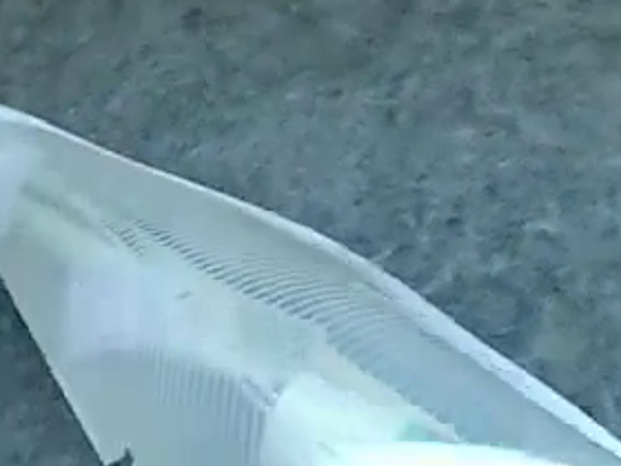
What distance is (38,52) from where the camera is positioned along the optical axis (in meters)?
0.316

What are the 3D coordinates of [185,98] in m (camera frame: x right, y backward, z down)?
(-0.039, -0.315, -0.042)

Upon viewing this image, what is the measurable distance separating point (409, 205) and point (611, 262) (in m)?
0.061

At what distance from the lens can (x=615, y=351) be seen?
30.8 centimetres

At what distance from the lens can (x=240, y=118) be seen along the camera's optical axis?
0.315 metres

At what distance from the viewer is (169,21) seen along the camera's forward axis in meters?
0.320

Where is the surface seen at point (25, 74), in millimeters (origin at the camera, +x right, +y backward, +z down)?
(-89, -315, -50)

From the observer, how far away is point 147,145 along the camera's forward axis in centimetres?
31.2

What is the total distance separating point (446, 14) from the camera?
1.065 feet

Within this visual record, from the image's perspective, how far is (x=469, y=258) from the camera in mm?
309

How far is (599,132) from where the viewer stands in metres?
0.320

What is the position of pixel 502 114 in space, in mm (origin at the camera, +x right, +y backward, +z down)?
(57, -319, -35)

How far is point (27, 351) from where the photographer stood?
0.973 ft
